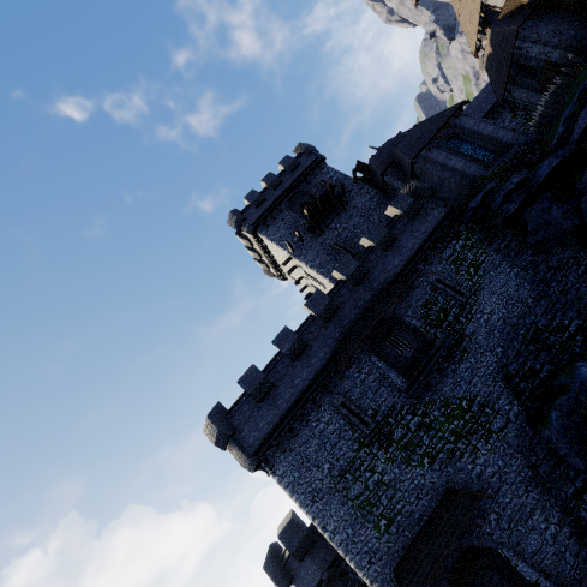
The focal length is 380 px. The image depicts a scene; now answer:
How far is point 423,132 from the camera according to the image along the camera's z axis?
2871 centimetres

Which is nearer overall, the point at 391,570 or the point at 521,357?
the point at 391,570

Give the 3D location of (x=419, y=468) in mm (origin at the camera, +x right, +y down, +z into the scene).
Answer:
(6390, 8635, 19565)

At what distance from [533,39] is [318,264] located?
23.5m

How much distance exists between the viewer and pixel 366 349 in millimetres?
22698

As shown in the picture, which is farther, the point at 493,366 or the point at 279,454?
the point at 279,454

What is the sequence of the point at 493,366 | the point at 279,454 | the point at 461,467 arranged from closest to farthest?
the point at 461,467, the point at 493,366, the point at 279,454

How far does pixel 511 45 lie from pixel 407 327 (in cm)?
2345

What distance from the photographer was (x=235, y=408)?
23.2 metres

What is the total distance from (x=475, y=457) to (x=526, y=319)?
778 cm

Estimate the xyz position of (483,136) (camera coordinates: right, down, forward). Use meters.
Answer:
(14.08, -11.63, 26.48)

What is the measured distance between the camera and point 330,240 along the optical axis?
32960 mm

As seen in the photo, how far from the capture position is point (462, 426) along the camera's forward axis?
64.6 feet

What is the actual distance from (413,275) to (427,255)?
1730 millimetres

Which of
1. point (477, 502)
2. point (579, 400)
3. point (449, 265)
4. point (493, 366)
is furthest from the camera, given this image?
point (449, 265)

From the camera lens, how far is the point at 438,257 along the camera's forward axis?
2377 cm

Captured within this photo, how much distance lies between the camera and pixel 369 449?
20.6 m

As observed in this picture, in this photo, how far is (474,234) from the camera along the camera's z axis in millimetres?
23686

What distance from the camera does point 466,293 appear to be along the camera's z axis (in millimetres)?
22207

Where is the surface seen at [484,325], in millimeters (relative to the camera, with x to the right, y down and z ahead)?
(10925, 1780, 21309)

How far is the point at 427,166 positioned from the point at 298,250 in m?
12.9

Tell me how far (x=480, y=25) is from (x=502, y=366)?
32401 mm

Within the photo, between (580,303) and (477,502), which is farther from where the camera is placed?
(580,303)
